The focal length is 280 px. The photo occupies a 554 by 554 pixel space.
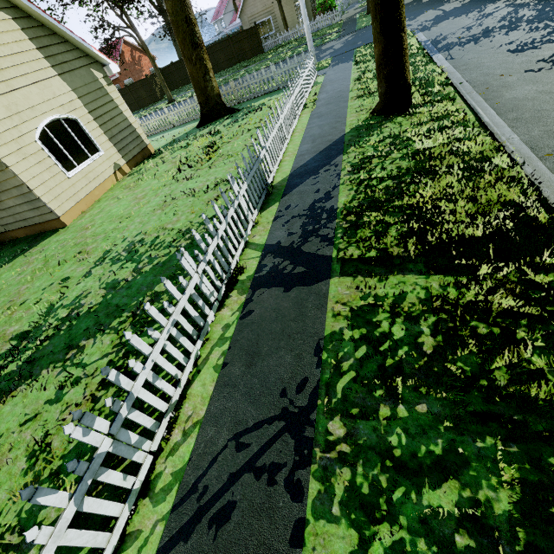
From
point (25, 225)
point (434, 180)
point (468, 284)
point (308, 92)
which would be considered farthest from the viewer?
point (308, 92)

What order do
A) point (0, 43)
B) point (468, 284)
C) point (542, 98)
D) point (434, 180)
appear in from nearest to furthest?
point (468, 284) → point (434, 180) → point (542, 98) → point (0, 43)

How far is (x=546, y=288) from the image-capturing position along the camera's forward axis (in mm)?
2885

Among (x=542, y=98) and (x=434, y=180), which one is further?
(x=542, y=98)

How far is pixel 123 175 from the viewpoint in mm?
11570

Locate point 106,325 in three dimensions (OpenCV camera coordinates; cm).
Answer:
(-289, 83, 468)

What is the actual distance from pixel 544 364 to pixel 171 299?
15.4ft

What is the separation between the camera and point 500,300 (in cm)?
290

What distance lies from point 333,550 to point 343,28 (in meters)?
31.6

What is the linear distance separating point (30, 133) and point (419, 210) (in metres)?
11.3

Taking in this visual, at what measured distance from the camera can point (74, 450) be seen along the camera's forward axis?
3229mm

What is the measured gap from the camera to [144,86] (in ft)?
101

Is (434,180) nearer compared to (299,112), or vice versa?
(434,180)

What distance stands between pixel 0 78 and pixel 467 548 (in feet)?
44.1

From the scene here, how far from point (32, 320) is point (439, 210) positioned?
7.78 m

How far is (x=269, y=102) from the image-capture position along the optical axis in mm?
12562

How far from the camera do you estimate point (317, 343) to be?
3.23m

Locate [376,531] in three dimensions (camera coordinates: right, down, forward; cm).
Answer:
(72, 185, 202)

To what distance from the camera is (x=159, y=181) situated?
947 cm

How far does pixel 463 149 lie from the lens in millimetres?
5062

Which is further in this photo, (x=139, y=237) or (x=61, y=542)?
(x=139, y=237)

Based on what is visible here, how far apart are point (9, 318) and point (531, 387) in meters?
8.82

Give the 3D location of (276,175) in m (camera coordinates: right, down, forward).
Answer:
(-0.01, -2.52, 6.86)
